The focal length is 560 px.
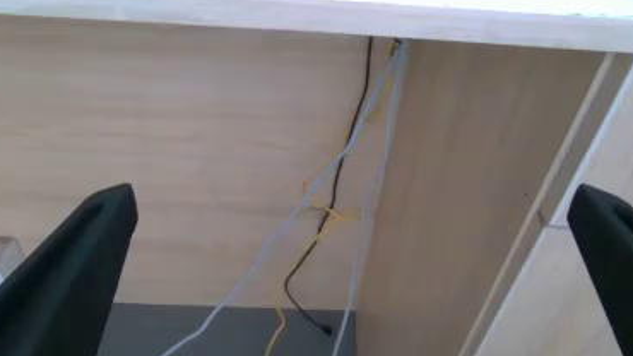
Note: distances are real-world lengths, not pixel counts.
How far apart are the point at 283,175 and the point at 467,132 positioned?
51.1 centimetres

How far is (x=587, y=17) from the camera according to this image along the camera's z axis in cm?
28.6

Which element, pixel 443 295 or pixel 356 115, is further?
pixel 356 115

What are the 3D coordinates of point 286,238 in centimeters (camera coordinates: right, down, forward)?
(-6.0, 12.4, 114.4)

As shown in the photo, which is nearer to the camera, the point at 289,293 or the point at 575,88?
the point at 575,88

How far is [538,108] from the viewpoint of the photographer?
0.401 meters

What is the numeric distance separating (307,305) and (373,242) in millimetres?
282

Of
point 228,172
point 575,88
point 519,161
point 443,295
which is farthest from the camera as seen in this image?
point 228,172

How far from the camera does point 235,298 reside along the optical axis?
4.201ft

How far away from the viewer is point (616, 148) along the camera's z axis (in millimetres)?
329

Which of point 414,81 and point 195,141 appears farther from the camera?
point 195,141

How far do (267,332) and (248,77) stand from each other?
61.3 cm

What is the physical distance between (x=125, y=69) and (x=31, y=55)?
0.458ft

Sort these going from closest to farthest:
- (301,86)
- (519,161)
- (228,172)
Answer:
1. (519,161)
2. (301,86)
3. (228,172)

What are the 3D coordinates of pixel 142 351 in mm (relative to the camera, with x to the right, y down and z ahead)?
(-376, 377, 1215)

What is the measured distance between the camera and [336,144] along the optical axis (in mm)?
983

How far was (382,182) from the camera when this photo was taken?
101.5 centimetres

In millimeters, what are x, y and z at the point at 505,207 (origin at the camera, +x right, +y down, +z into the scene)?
(146, 24, 443)

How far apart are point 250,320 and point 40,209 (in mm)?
496

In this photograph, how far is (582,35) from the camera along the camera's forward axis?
11.21 inches

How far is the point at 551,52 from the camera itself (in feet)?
1.241

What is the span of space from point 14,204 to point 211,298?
1.467ft

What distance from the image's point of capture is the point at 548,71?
1.284 ft
